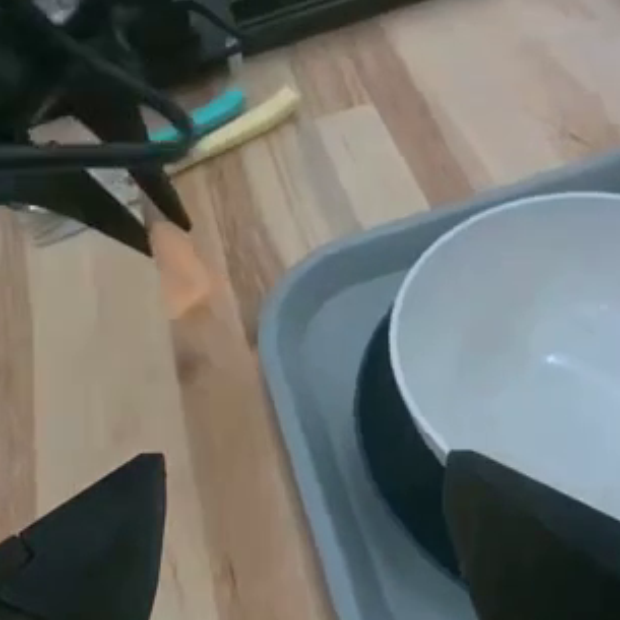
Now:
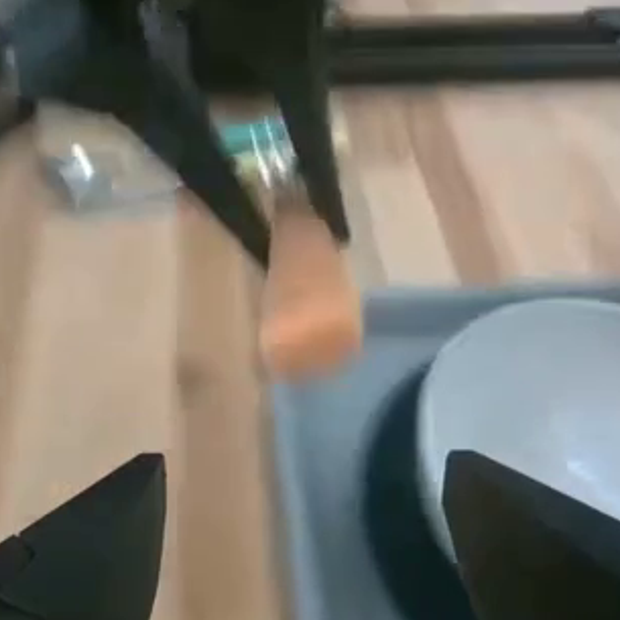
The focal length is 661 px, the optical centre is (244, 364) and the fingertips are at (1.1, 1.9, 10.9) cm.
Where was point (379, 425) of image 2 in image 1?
[365, 366]
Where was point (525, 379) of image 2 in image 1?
[497, 287]
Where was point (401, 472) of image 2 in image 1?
[394, 406]
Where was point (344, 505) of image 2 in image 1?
[350, 449]
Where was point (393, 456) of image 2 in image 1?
[382, 394]
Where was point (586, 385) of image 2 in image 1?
[560, 277]
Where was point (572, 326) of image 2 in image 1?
[534, 223]
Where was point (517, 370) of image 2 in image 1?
[486, 281]
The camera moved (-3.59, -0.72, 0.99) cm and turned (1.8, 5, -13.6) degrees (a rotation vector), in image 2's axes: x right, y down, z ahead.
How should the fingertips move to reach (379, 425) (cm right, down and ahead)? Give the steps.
In image 1: (365, 366)
Lens distortion: small
Corrected for the turn = (365, 366) rotated by (-1.8, -5, 13.6) degrees = (301, 408)
Disparity in x = 301 - 379 = -78 px
Pixels from centre = 301 - 244 = 57 px
Depth = (focal length × move right - pixels from centre × move ahead) / disparity = (661 × (-3.59) - 57 × 0.99) / (-78) = (-2372.99 - 56.43) / (-78) = -2429.42 / (-78) = 31.1 cm
Right of the camera = (x - centre x) × depth / focal length = (379 - 244) × 31.1 / 661 = 6.4 cm
Down from the camera = (y - centre y) × depth / focal length = (425 - 364) × 31.1 / 661 = 2.9 cm
Offset = (right, down, depth) - fingertips = (6.4, 2.9, 31.1) - (1.1, 1.9, 10.9) = (5.3, 1.0, 20.2) cm
Between the fingers? no
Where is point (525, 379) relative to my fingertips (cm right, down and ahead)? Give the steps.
In image 1: (497, 287)
Lens distortion: small
Corrected for the turn = (497, 287) rotated by (-1.8, -5, 13.6) degrees = (441, 363)
Disparity in x = 441 - 525 = -84 px
Pixels from centre = 441 - 244 = 197 px
Depth = (focal length × move right - pixels from centre × move ahead) / disparity = (661 × (-3.59) - 197 × 0.99) / (-84) = (-2372.99 - 195.03) / (-84) = -2568.02 / (-84) = 30.6 cm
Right of the camera = (x - centre x) × depth / focal length = (525 - 244) × 30.6 / 661 = 13.0 cm
Down from the camera = (y - centre y) × depth / focal length = (379 - 364) × 30.6 / 661 = 0.7 cm
Offset = (right, down, depth) - fingertips = (13.0, 0.7, 30.6) - (1.1, 1.9, 10.9) = (11.9, -1.2, 19.7) cm
Between the fingers? no
